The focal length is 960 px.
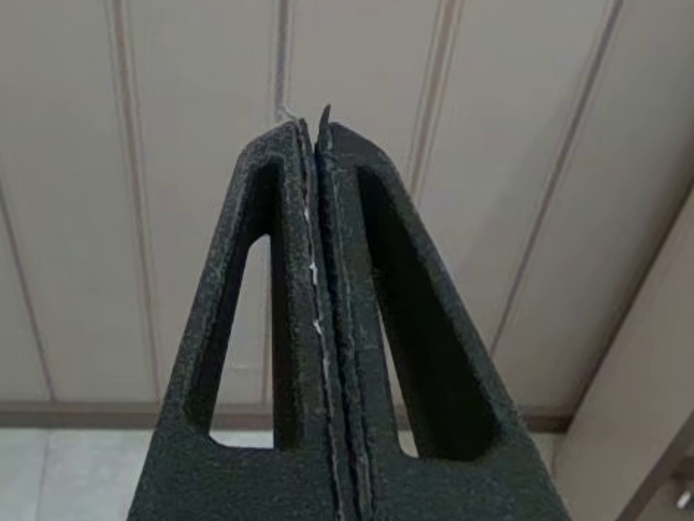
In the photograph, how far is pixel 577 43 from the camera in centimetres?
74.6

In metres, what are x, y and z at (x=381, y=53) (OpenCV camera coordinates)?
(0.025, -0.158, 0.740)

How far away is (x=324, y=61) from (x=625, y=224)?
1.123 feet

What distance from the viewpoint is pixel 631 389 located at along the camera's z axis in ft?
3.20

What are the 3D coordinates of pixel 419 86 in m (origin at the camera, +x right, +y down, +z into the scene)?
(0.055, -0.137, 0.767)

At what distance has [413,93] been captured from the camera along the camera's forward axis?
77.5cm

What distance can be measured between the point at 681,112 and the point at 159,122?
0.42m

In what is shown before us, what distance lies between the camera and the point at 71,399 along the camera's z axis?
1.11 meters

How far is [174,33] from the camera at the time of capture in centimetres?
70.9

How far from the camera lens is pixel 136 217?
871 mm

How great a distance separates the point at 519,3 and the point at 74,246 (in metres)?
0.46

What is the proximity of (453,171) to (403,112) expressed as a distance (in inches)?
3.34

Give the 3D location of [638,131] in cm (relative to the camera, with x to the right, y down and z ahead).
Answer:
(23.6, -10.7, 82.4)

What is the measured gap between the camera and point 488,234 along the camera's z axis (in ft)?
3.01

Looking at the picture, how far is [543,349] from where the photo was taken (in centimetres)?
107.4

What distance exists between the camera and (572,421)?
117.7cm
